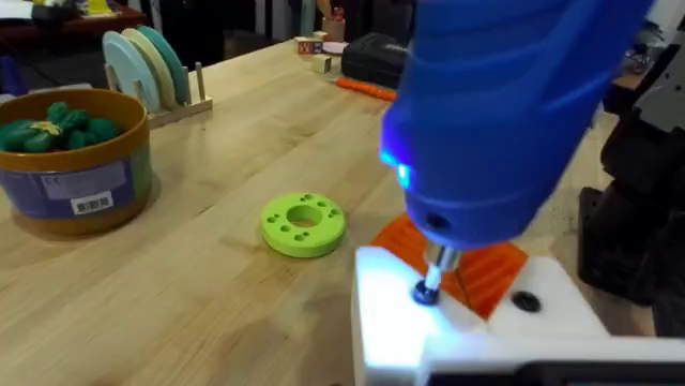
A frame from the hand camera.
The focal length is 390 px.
Estimate the distance from the camera to pixel (227, 75). Reply in plain English.
Answer:
75.7 cm, roughly.
How far away from the viewer does pixel (162, 368) sit? Reply in plain English.
Answer:
Around 28.4 cm.
How much distance separates the camera from pixel (560, 222)? Reply in plain English.
Answer:
About 49.1 cm from the camera.
Is pixel (519, 86) at less than 20 cm from the camera? Answer yes or no.
Answer:
Yes
